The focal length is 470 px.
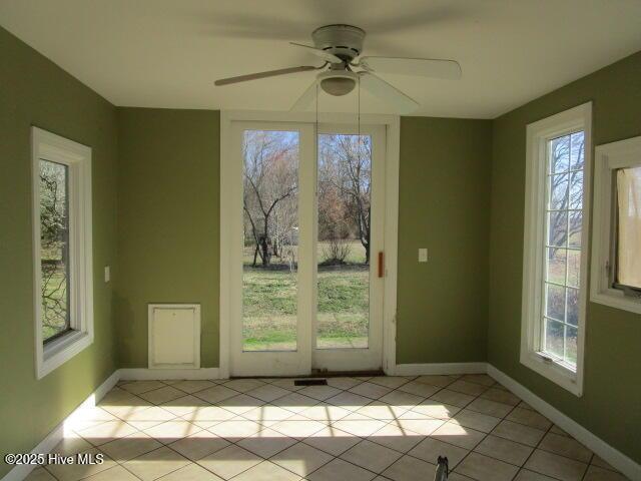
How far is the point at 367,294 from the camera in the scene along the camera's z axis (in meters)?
4.34

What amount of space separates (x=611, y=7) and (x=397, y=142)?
222 cm

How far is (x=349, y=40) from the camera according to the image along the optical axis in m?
2.27

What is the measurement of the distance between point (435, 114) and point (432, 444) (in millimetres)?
2670

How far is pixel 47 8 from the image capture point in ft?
6.87

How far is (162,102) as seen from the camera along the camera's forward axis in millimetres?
3816

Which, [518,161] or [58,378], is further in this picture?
[518,161]

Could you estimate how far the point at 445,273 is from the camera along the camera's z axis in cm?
431

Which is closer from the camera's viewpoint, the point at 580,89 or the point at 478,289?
the point at 580,89

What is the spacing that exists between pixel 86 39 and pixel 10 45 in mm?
358

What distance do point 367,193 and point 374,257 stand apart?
0.58m

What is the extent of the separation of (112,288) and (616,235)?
368 cm

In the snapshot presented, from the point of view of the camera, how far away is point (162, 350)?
13.4 feet

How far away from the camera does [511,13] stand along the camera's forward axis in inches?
83.5

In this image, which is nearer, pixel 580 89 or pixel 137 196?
pixel 580 89

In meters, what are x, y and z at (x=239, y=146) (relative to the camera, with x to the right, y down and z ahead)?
(-0.70, -0.82, 4.13)

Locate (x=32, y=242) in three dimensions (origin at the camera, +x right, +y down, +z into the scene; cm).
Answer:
(-158, 1, 260)

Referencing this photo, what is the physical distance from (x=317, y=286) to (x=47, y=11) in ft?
9.39

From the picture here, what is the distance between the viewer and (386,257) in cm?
427

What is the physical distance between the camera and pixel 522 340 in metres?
3.74

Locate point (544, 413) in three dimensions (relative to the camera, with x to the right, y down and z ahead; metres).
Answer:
(1.62, 1.25, 3.43)
